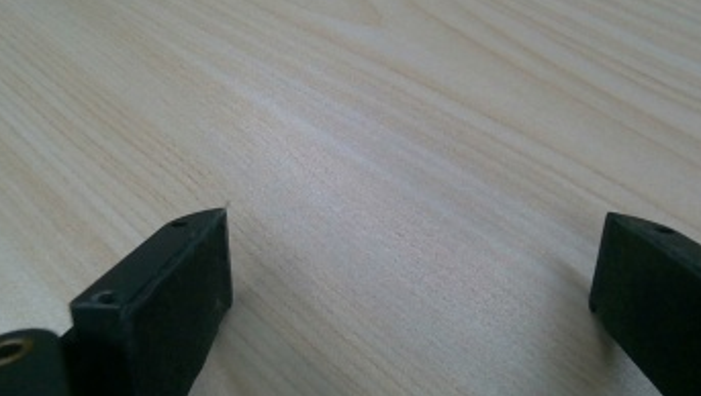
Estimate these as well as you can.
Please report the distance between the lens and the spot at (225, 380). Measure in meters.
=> 0.095 meters
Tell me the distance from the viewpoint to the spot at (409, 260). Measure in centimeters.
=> 10.7 centimeters
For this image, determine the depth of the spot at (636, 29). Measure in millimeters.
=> 143 millimeters
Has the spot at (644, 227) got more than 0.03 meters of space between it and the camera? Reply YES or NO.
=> YES
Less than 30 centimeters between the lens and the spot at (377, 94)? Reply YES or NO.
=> YES
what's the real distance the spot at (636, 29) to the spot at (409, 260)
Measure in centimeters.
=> 11.3 centimeters
